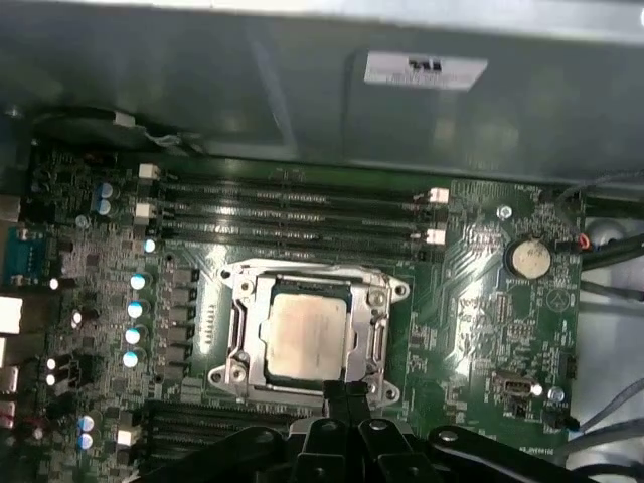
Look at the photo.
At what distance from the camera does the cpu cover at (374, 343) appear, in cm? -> Maybe 20.7 centimetres.
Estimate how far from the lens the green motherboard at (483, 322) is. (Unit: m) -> Around 0.212 metres.
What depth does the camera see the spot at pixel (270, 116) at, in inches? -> The depth is 6.1 inches.
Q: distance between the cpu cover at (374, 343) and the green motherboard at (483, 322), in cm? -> Close to 6.0 centimetres.
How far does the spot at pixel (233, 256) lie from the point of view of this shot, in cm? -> Roughly 21.5 centimetres.
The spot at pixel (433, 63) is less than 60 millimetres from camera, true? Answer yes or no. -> No.
